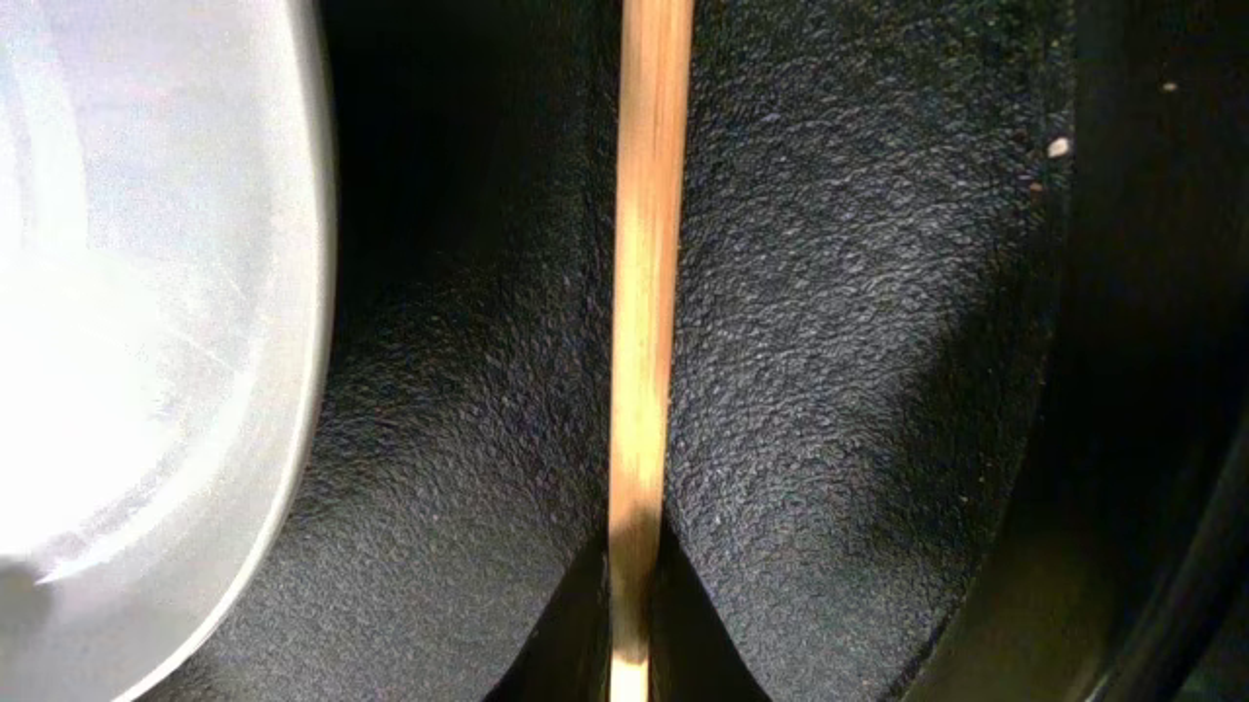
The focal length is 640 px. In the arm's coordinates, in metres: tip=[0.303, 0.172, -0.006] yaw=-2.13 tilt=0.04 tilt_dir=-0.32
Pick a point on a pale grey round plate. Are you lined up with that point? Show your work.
Pale grey round plate: at (166, 242)
Where the gripper would land: (617, 581)
Gap right in the picture ≈ -0.057 m
Gap up in the picture ≈ 0.051 m
Picture right, in the arm's axes = (cos(yaw), sin(yaw)) = (cos(-2.13), sin(-2.13)) = (-0.531, -0.848)
Picture up, in the arm's axes = (-sin(yaw), cos(yaw)) = (0.848, -0.531)
Move = gap right * picture right + gap up * picture up = -0.057 * (-0.531, -0.848) + 0.051 * (0.848, -0.531) = (0.074, 0.021) m
Goal = tip + move = (0.303, 0.172) + (0.074, 0.021) = (0.377, 0.193) m
Distance to move = sqrt(0.074^2 + 0.021^2) = 0.077 m
Lined up (within 0.02 m)? 0.077 >= 0.02, so no
